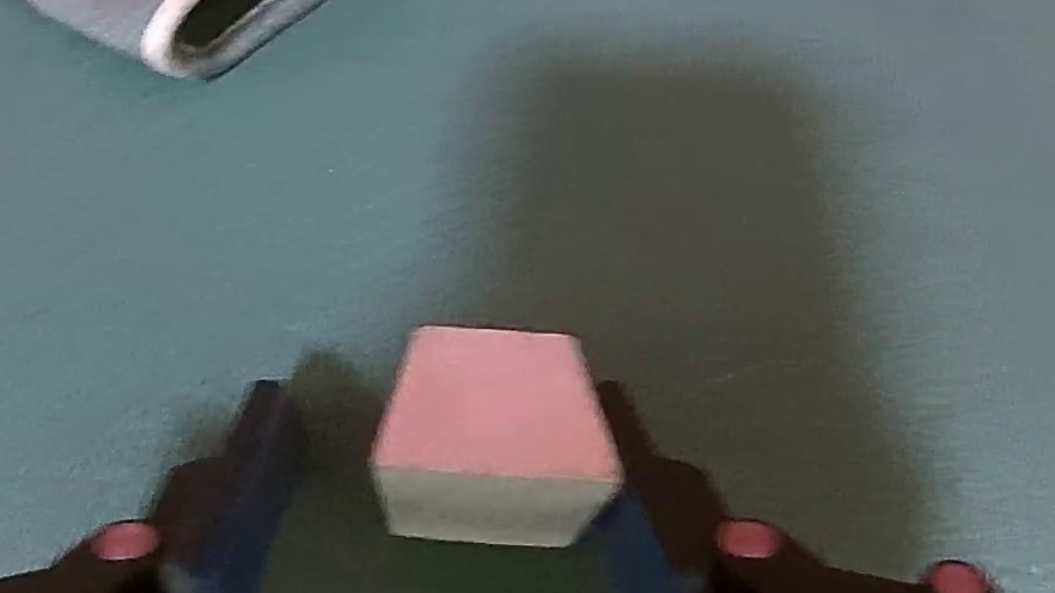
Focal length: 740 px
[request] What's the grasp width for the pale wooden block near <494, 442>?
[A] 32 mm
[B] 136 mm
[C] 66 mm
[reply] A
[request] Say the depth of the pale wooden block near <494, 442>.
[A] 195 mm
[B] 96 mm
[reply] B
